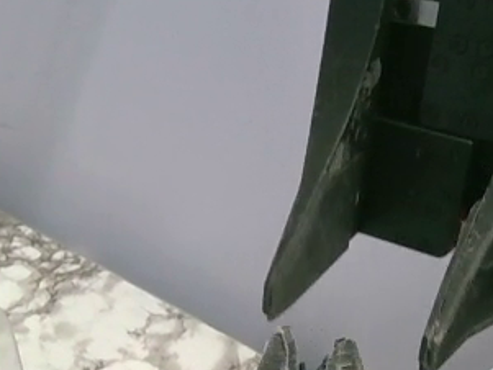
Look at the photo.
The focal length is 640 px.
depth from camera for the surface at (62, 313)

68.4 cm

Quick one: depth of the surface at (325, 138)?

22.4 cm

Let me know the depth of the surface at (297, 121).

74.8 cm

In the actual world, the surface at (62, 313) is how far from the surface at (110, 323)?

5.0 cm

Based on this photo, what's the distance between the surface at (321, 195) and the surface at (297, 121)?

53.8 cm

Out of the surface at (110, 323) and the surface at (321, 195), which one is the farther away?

The surface at (110, 323)

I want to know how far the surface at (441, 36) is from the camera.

22.9 cm

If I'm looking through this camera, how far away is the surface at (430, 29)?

23.6 cm

